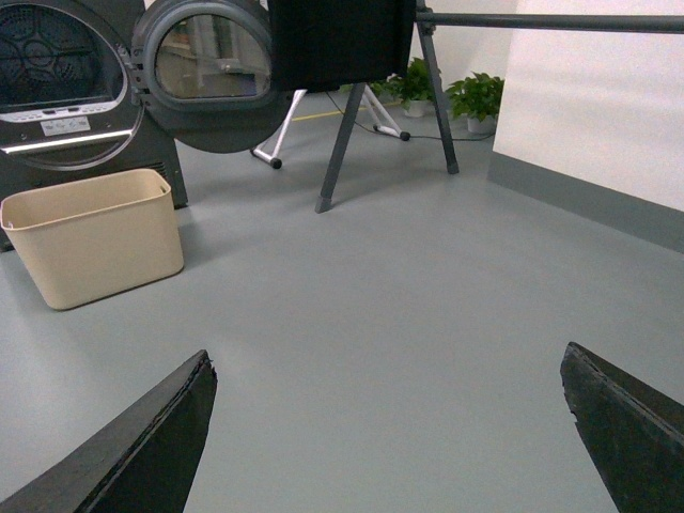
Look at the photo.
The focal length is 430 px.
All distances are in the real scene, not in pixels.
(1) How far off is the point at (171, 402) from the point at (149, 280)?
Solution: It's about 1.145 m.
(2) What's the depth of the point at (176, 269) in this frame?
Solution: The depth is 1.150 m.
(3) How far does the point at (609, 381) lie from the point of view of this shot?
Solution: The depth is 0.083 m.
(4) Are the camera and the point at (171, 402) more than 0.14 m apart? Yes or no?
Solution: No
